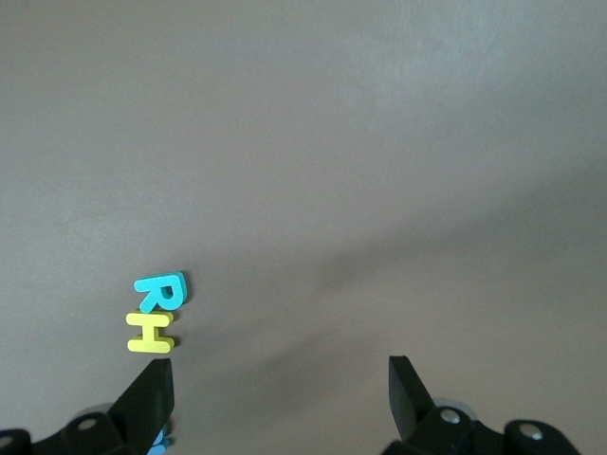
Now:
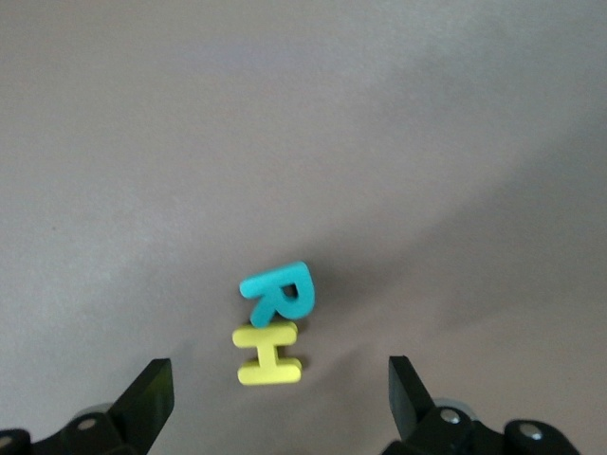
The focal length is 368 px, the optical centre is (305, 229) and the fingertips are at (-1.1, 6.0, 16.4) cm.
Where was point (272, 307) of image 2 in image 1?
[155, 300]
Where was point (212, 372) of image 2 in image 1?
[111, 340]
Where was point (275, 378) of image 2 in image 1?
[153, 349]
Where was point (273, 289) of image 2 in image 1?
[156, 288]
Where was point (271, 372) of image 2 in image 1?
[150, 344]
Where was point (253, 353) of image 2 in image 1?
[139, 330]
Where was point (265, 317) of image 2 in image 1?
[149, 306]
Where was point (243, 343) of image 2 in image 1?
[133, 323]
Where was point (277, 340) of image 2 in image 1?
[156, 323]
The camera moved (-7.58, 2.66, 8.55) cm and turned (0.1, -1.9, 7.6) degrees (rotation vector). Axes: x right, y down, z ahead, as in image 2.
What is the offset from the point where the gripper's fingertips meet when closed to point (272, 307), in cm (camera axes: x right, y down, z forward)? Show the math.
In image 1: (155, 300)
Lens distortion: small
With the camera's turn undone = (155, 300) rotated by (-0.1, 1.9, -7.6) degrees = (180, 318)
Disparity in x = 180 - 272 = -92 px
Pixels from centre = 180 - 305 = -125 px
Depth = (focal length · move right - pixels from centre · move ahead) / disparity = (368 · (-7.58) - (-125) · 8.55) / (-92) = (-2789.44 - (-1068.75)) / (-92) = -1720.69 / (-92) = 18.7 cm
Right of the camera = (x - centre x) · depth / focal length = (272 - 305) · 18.7 / 368 = -1.7 cm
Down from the camera = (y - centre y) · depth / focal length = (307 - 229) · 18.7 / 368 = 4.0 cm
Offset = (right, down, depth) - fingertips = (-1.7, 4.0, 18.7) - (-1.1, 6.0, 16.4) = (-0.6, -2.0, 2.3) cm
Would the fingertips close on that exact spot? no
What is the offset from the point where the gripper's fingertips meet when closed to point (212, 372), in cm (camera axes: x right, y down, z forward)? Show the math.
In image 1: (111, 340)
Lens distortion: small
With the camera's turn undone = (111, 340) rotated by (-0.1, 1.9, -7.6) degrees = (142, 362)
Disparity in x = 142 - 212 = -70 px
Pixels from centre = 142 - 305 = -163 px
Depth = (focal length · move right - pixels from centre · move ahead) / disparity = (368 · (-7.58) - (-163) · 8.55) / (-70) = (-2789.44 - (-1393.65)) / (-70) = -1395.79 / (-70) = 19.9 cm
Right of the camera = (x - centre x) · depth / focal length = (212 - 305) · 19.9 / 368 = -5.0 cm
Down from the camera = (y - centre y) · depth / focal length = (372 - 229) · 19.9 / 368 = 7.7 cm
Offset = (right, down, depth) - fingertips = (-5.0, 7.7, 19.9) - (-1.1, 6.0, 16.4) = (-3.9, 1.7, 3.5) cm
Would the fingertips close on that exact spot? no
